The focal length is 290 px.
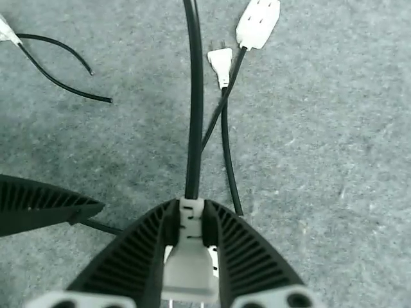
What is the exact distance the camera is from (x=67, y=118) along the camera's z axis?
284 mm

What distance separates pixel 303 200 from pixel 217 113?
0.344 ft

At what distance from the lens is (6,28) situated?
0.338 meters

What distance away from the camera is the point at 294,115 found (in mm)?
257

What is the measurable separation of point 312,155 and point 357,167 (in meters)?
0.035

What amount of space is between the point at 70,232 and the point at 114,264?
0.182 meters

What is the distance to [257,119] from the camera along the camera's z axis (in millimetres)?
260

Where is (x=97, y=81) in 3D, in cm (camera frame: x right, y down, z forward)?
(-11.8, -7.5, 29.8)

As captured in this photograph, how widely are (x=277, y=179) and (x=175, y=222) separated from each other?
13.9cm

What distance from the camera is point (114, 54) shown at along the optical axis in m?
0.310

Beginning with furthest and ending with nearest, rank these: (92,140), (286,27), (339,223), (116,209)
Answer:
(286,27) > (92,140) > (116,209) > (339,223)

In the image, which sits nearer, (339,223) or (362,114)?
(339,223)

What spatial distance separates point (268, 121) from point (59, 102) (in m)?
0.208

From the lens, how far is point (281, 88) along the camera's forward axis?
0.269 meters

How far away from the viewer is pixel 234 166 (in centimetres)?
24.4

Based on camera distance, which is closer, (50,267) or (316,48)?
(50,267)

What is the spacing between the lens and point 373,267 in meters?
0.203

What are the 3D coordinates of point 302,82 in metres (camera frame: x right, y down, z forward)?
(0.083, -0.067, 0.268)

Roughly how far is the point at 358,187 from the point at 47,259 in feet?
0.836

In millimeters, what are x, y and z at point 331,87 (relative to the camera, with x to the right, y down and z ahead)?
(107, -61, 263)

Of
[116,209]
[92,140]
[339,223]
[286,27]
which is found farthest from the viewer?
[286,27]

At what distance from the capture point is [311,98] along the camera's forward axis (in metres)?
0.261

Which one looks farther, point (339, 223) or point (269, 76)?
point (269, 76)
